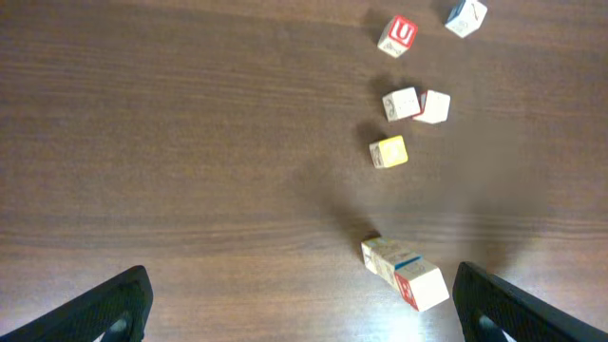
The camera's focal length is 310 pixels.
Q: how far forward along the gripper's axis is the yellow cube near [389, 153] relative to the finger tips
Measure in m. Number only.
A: 0.259
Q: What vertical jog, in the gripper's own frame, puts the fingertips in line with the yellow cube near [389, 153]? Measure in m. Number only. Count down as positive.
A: 0.066
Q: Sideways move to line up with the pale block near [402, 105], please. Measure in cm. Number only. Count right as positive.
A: 11.4
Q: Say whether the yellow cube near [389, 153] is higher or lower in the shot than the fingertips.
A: higher
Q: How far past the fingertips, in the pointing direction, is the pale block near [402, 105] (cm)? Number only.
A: 28.8
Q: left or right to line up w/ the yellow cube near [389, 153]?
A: right
